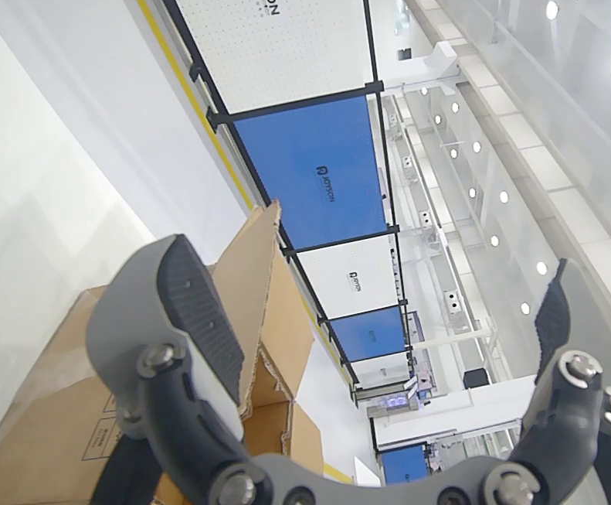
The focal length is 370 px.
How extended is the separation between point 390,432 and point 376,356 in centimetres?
250.5

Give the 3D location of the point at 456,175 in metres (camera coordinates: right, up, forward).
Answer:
(4.393, 2.261, 10.263)

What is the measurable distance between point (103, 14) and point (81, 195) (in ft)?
5.352

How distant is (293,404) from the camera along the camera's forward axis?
2.038 feet

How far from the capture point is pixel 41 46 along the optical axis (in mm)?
1342

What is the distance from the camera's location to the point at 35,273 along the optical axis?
419 millimetres

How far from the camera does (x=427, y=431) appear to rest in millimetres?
7006

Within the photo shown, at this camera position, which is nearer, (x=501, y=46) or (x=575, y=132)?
(x=575, y=132)

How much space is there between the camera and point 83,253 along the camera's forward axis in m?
0.484

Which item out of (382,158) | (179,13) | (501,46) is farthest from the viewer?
(501,46)

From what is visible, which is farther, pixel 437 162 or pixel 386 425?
pixel 437 162

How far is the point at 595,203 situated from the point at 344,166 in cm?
746.4

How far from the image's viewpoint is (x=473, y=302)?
8923 mm

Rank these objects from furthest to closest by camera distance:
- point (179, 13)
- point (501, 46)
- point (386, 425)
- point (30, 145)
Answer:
point (501, 46) > point (386, 425) > point (179, 13) > point (30, 145)

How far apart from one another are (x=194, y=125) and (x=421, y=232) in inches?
316.28

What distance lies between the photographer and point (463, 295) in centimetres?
890.9

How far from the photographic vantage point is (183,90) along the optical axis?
2.304 metres

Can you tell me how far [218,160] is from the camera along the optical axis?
8.641 feet

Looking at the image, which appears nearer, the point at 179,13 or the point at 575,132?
the point at 179,13

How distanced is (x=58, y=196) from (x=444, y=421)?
315.93 inches

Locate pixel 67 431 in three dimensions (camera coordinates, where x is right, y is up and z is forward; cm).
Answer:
(-21.1, -15.9, 36.4)

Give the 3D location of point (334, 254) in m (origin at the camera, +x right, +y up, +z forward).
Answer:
(0.302, -0.023, 3.759)

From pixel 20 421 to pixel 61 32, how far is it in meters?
1.559
